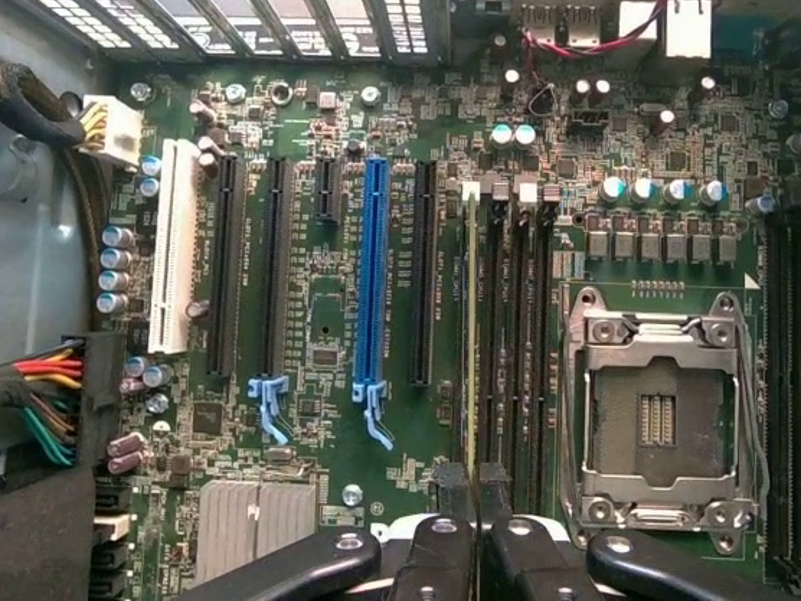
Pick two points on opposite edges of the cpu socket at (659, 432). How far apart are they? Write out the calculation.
Actual span ≈ 8.4 cm
Opposite edges: (659, 314), (659, 529)
Span in pixels = 529 − 314 = 215 px
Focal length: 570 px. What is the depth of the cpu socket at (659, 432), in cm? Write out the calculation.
Depth = focal length × actual span ÷ span in pixels = 570 × 8.4 ÷ 215 = 22.3 cm
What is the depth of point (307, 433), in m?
0.23
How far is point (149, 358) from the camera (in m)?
0.23
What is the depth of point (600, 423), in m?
0.23
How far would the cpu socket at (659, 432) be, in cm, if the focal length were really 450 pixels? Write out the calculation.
Depth = focal length × actual span ÷ span in pixels = 450 × 8.4 ÷ 215 = 17.6 cm
